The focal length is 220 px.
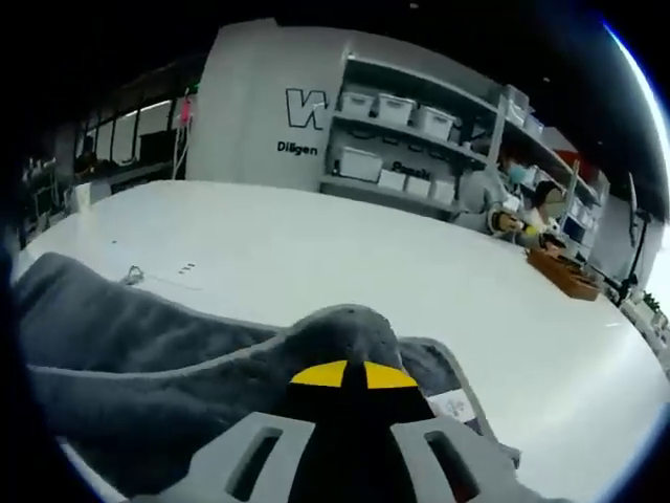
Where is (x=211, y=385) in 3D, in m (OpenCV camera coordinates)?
(-0.093, 0.086, 0.116)

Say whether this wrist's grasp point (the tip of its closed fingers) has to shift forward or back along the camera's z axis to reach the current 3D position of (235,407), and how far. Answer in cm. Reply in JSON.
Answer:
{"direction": "back", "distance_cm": 2.1}

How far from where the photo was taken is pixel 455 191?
2172mm

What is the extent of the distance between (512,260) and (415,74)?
172.1cm

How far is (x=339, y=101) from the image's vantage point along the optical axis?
1875 mm

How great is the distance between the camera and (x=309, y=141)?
6.944ft

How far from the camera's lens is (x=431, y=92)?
1.596m

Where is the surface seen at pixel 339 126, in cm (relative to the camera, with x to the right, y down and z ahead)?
(-6.3, -141.3, 203.6)

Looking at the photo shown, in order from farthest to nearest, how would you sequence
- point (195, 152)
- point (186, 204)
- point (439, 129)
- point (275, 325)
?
1. point (195, 152)
2. point (439, 129)
3. point (186, 204)
4. point (275, 325)

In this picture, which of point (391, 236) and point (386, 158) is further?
point (386, 158)

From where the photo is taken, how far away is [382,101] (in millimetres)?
1430

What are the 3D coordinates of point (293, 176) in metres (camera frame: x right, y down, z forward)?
(-0.573, -0.925, 2.281)

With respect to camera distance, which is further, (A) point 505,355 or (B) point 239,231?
(B) point 239,231

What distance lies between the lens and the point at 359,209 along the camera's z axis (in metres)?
0.680

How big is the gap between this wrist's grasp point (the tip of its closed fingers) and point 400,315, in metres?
0.125

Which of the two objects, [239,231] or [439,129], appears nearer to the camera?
[239,231]

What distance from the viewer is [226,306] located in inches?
7.75

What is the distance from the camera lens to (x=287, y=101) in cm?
188.5

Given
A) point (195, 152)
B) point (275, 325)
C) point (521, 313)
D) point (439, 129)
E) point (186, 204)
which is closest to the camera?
point (275, 325)

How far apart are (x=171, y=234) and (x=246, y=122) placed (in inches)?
90.03

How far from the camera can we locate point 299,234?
401mm

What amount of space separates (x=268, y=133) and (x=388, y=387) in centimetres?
257.7

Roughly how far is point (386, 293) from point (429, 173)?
7.919 feet

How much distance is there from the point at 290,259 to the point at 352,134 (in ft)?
7.290

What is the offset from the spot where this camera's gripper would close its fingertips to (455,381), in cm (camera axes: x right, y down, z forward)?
(8.6, 5.1, 2.9)

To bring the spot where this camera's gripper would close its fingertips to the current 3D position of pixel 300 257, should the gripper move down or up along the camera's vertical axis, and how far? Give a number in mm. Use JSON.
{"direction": "up", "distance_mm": 60}

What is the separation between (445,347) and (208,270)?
287mm
